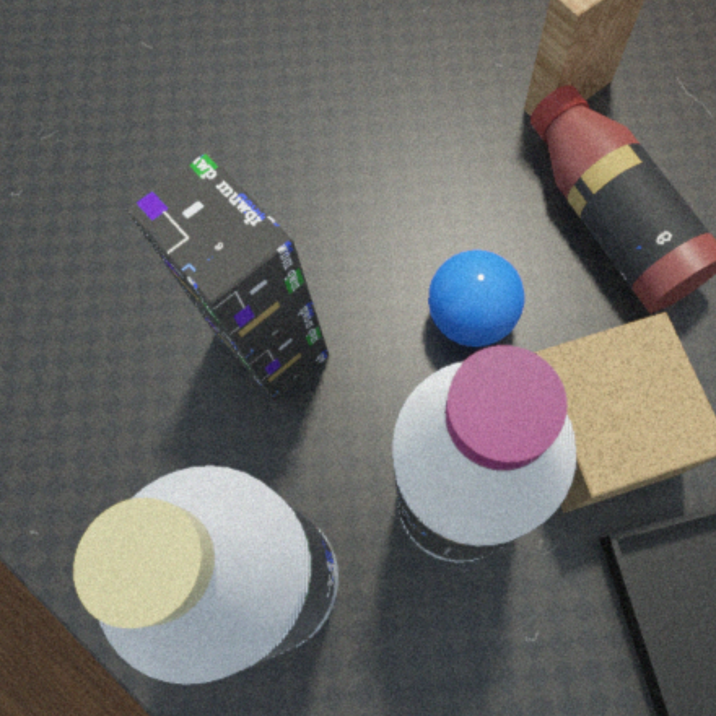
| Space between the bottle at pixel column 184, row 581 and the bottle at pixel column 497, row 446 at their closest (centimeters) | 3.5 |
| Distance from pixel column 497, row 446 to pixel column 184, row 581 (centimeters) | 8.1 |
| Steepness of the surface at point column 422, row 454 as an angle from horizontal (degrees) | 65 |
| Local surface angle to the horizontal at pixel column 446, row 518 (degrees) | 66 |
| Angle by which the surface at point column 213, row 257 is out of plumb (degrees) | 90 |
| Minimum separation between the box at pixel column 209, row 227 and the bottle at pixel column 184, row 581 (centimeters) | 5.5 |
